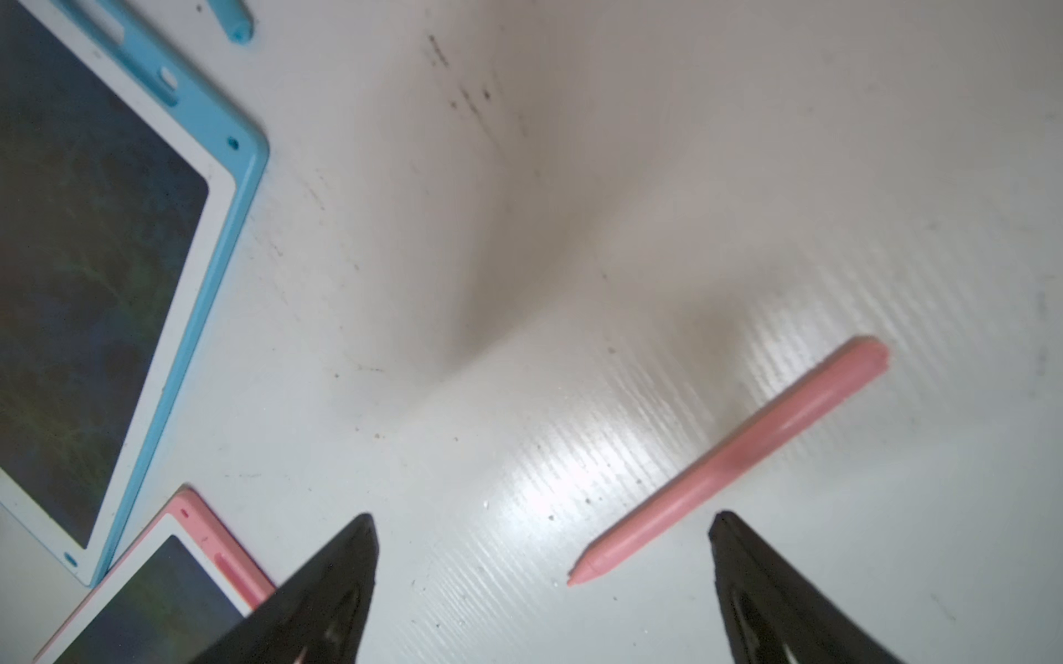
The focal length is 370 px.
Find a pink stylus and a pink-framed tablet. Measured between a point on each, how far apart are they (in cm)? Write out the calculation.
Pink stylus: pixel (858, 363), depth ≈ 9.4 cm
Pink-framed tablet: pixel (186, 584), depth ≈ 18.8 cm
Gap across the image ≈ 28.2 cm
Depth gap = 18.8 - 9.4 = 9.4 cm
Distance = √(gap across the image² + depth gap²) = √(28.2² + 9.4²) = 29.7 cm
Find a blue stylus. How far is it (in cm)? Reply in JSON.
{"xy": [238, 31], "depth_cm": 11.3}
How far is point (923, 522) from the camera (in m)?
0.102
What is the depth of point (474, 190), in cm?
11.0
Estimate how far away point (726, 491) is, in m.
0.113
